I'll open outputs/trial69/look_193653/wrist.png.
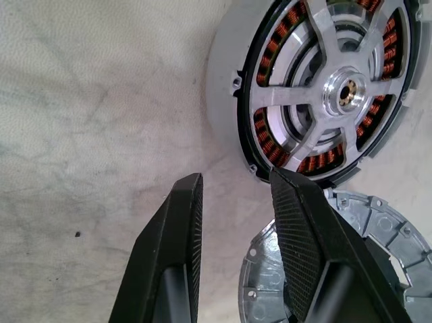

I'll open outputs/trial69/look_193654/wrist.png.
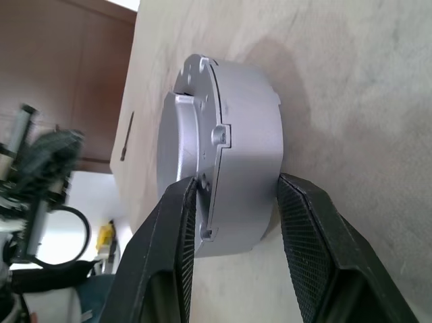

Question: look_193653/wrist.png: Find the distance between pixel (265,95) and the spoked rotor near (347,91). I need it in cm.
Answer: ~3.9 cm.

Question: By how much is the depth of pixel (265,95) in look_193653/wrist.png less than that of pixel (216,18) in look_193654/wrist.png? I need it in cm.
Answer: 9.6 cm.

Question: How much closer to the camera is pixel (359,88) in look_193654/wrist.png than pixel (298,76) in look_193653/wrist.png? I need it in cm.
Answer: 2.3 cm.

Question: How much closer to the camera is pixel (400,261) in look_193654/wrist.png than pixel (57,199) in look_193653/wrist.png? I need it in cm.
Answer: 3.1 cm.

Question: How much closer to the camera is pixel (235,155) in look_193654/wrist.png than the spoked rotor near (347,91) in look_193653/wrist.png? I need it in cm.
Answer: 2.7 cm.

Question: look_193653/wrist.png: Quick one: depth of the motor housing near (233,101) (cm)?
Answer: ~10.6 cm.

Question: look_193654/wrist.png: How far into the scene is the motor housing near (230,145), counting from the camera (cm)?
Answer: ~8.6 cm.

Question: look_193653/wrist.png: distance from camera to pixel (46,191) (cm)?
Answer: ~10.4 cm.

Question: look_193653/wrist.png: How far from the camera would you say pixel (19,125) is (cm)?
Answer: ~9.1 cm.

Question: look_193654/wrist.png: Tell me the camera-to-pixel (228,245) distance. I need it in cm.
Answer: ~10.7 cm.

